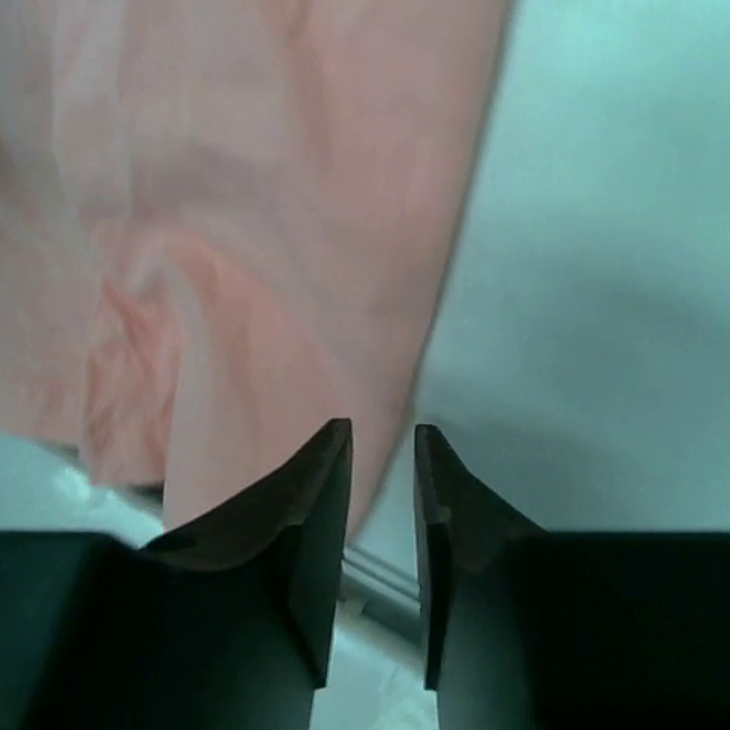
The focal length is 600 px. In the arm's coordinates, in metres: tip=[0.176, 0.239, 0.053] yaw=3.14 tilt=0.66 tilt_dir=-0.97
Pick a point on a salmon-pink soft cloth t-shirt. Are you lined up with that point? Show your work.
Salmon-pink soft cloth t-shirt: at (201, 196)
Going straight down, the gripper lands at: (440, 384)
Offset right in the image: about -0.083 m
Offset up in the image: about 0.054 m
Image right, in the arm's axes = (cos(yaw), sin(yaw)) = (cos(3.14), sin(3.14)) = (-1.000, 0.002)
Image up, in the arm's axes = (-sin(yaw), cos(yaw)) = (-0.002, -1.000)
Move = offset right * image right + offset up * image up = -0.083 * (-1.000, 0.002) + 0.054 * (-0.002, -1.000) = (0.083, -0.054) m
New position = tip + move = (0.176, 0.239) + (0.083, -0.054) = (0.259, 0.185) m
Distance to move = sqrt(0.083^2 + (-0.054)^2) = 0.099 m
Lined up (within 0.02 m)? 0.099 >= 0.02, so no
